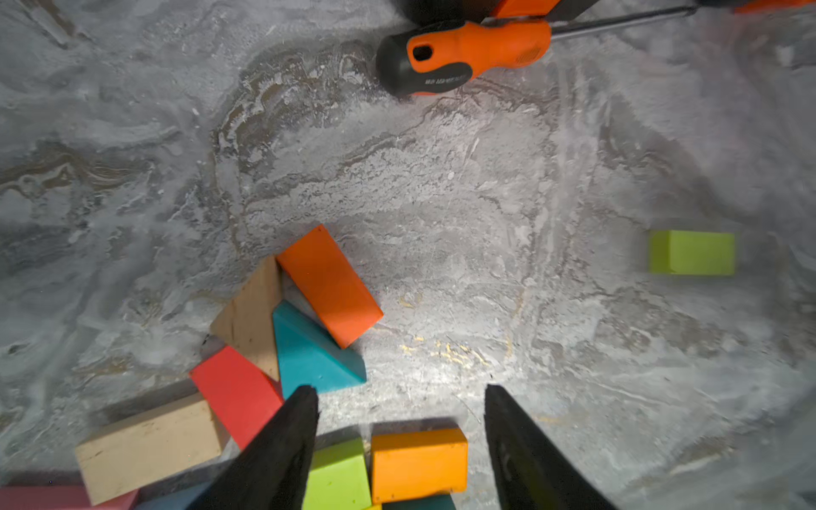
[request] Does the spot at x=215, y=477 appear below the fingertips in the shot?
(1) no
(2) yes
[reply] 2
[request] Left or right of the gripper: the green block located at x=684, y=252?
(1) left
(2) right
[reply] 2
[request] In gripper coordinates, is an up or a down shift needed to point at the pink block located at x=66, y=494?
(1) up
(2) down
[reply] 2
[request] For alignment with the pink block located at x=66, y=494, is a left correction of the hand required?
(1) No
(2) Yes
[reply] 2
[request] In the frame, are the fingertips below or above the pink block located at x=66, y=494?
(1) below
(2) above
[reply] 2
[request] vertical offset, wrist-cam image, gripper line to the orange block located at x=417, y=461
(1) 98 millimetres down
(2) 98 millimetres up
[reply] 1
